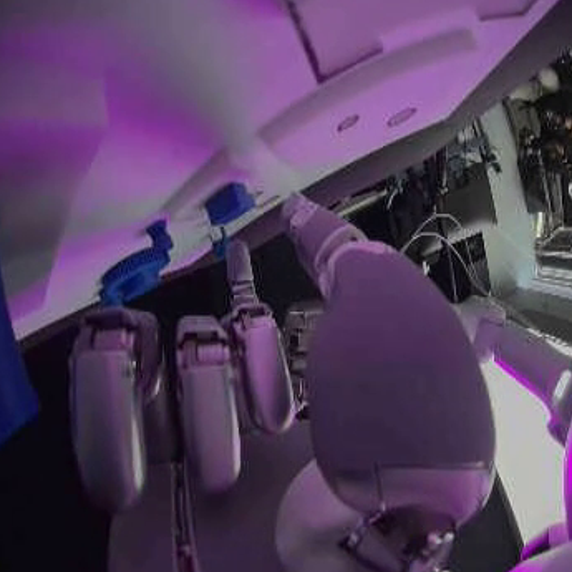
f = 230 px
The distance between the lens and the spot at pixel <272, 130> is 10 centimetres.
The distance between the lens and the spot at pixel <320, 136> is 11 centimetres.
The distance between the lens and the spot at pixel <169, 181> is 10 centimetres.
